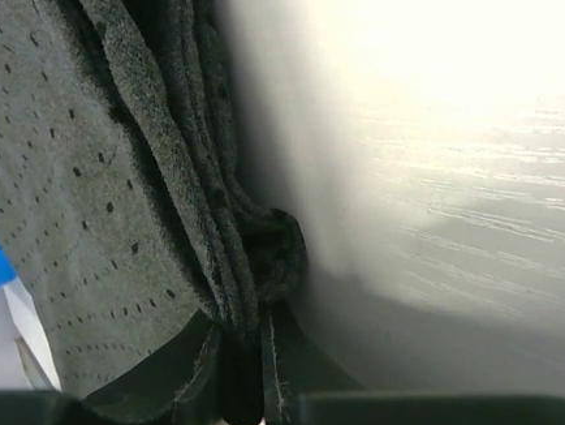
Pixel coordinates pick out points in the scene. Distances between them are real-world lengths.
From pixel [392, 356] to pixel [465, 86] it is 6.0 centimetres.
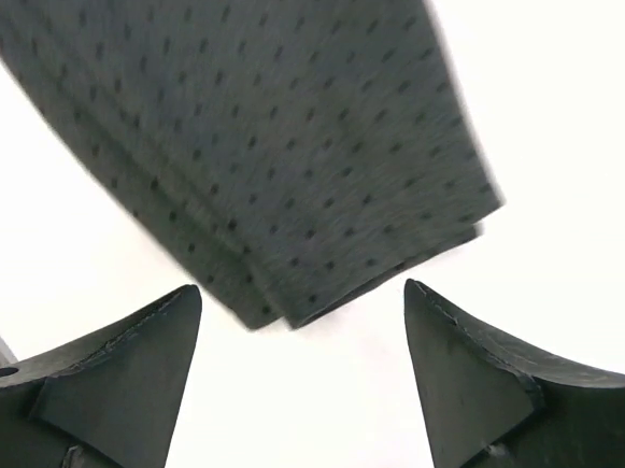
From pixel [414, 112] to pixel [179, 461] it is 28.3 centimetres.
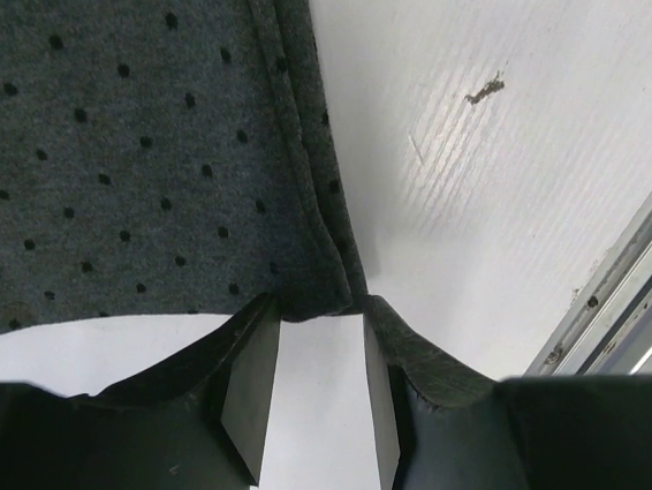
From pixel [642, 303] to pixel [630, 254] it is 2.8 centimetres.
